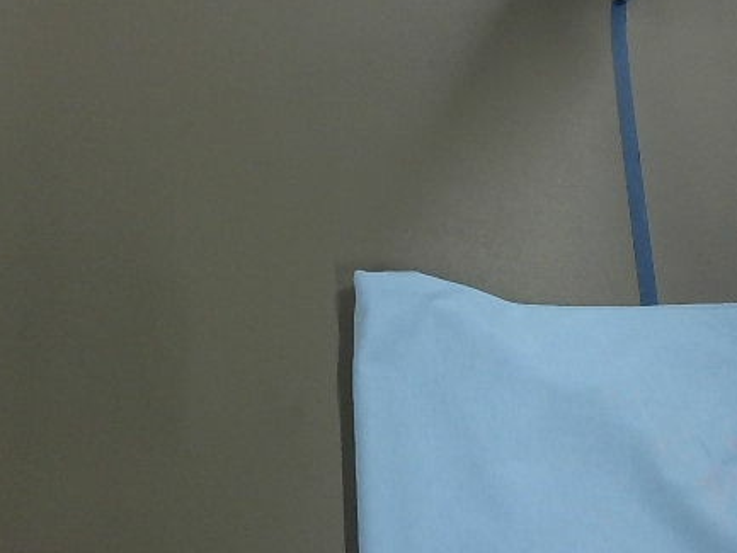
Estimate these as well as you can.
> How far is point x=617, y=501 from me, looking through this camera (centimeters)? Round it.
Approximately 35cm
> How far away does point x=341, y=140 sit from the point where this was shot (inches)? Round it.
Approximately 15in
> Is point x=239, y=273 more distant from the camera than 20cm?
Yes
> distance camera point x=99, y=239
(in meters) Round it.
Approximately 0.34m
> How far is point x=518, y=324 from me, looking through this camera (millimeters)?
Approximately 371mm
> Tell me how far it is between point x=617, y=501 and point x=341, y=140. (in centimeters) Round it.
Approximately 21cm
